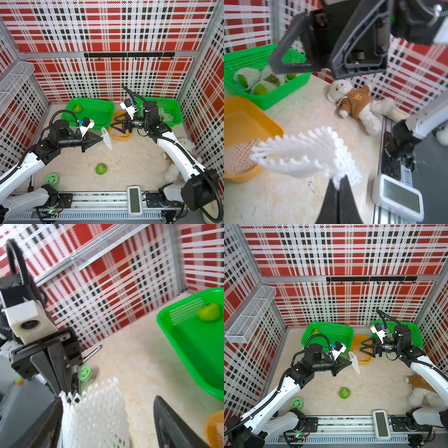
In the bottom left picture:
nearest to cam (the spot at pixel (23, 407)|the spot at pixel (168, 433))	spot at pixel (168, 433)
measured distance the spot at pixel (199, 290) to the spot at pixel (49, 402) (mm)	957
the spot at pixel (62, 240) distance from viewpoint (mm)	544
